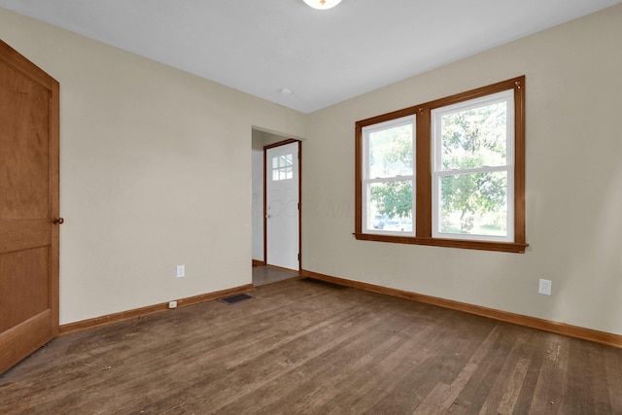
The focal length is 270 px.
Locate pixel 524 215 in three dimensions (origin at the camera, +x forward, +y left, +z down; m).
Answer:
(2.48, -1.95, 0.07)

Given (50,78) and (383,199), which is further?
(383,199)

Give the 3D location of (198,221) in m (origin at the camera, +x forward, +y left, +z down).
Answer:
(3.15, 1.30, 0.16)

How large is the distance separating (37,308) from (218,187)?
1871 millimetres

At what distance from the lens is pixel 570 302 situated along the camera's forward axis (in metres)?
2.28

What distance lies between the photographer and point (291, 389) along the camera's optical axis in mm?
1601

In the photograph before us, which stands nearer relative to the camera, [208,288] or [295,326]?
[295,326]

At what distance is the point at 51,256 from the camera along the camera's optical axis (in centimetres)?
216

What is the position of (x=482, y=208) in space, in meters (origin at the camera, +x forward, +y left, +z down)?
(2.76, -1.74, 0.01)

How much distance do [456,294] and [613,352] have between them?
1.13 metres

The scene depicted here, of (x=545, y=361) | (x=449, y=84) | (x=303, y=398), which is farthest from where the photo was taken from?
(x=449, y=84)

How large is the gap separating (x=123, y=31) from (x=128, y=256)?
6.66 ft

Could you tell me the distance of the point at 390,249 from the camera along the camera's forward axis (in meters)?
3.43

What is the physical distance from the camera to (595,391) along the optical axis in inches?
62.7

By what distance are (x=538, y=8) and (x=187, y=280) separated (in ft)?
13.3

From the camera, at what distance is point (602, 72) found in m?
2.17

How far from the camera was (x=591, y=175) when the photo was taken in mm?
2199

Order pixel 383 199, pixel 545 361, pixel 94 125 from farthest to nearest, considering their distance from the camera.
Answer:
1. pixel 383 199
2. pixel 94 125
3. pixel 545 361

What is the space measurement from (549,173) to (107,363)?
12.4 feet

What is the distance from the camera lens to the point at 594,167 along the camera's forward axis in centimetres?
219

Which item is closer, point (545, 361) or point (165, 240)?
point (545, 361)

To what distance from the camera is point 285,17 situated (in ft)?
7.25

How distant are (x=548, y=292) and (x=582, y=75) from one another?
1841 millimetres
